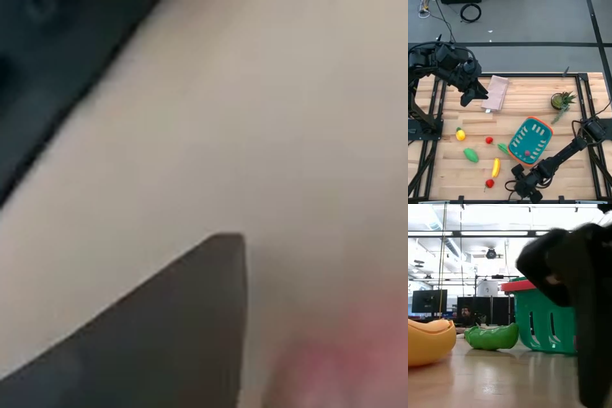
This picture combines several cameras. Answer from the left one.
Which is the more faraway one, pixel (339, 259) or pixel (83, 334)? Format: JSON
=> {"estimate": "pixel (339, 259)"}
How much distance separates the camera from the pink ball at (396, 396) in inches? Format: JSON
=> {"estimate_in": 4.2}
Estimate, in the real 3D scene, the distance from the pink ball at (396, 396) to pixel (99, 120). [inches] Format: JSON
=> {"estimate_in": 2.2}
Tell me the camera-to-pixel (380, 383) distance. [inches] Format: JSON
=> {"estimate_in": 4.3}
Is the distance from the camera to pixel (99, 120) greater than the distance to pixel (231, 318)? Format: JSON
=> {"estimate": true}
